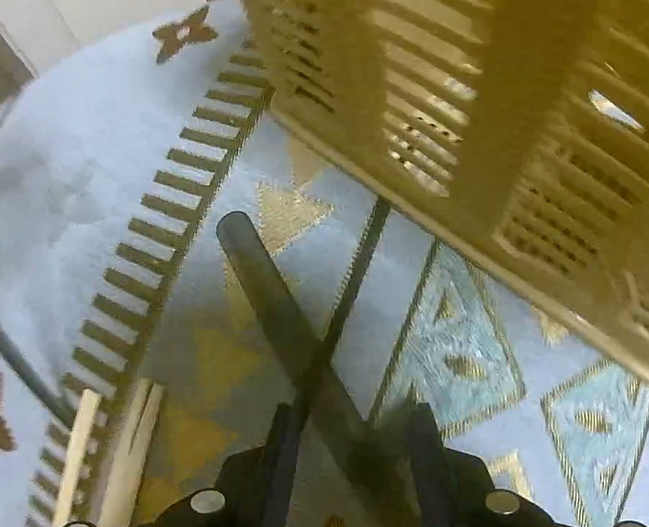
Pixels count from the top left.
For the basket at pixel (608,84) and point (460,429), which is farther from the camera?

point (460,429)

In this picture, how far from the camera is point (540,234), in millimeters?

108 mm

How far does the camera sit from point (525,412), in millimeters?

124 mm

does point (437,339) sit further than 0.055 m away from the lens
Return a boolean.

true

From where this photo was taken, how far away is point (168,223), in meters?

0.164 m

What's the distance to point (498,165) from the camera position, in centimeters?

9.8 cm

